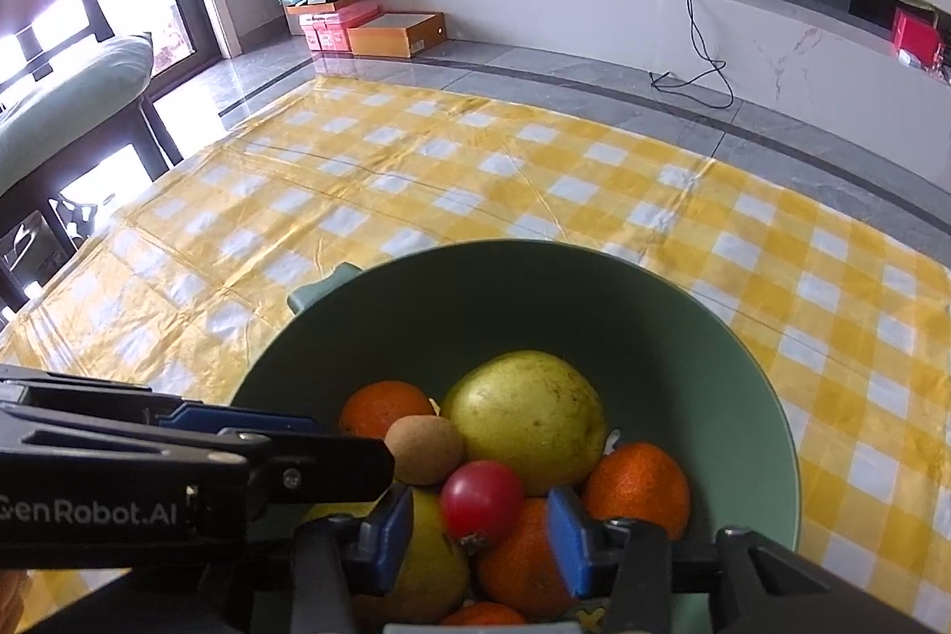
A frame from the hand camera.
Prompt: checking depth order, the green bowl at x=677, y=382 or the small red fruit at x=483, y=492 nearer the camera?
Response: The small red fruit.

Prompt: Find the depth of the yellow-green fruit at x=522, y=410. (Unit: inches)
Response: 7.5 in.

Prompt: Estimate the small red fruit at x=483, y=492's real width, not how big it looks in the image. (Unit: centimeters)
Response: 2.9 cm.

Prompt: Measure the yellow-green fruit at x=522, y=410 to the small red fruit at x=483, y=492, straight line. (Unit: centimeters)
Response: 3.6 cm.

